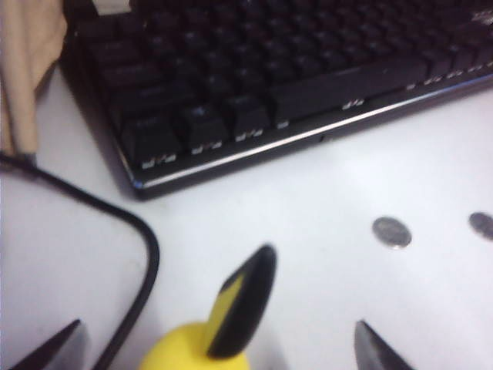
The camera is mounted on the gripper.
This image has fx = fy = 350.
gripper translation to the beige box @ (27, 62)	left: 9 cm, up: 5 cm, forward: 9 cm
